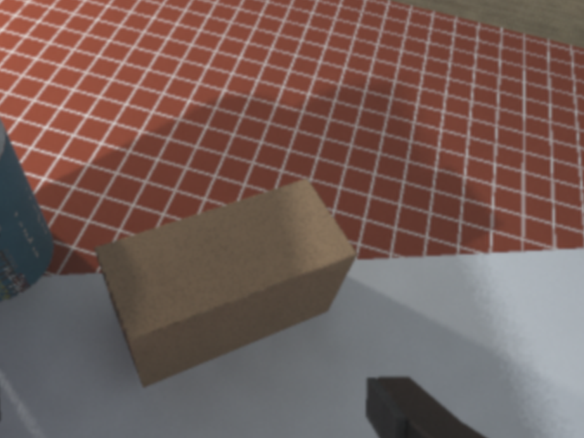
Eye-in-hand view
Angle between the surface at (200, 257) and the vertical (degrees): 90°
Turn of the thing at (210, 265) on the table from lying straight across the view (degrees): 28°
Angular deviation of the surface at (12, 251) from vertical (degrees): 0°
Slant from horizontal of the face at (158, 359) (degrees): 90°
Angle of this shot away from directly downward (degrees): 37°
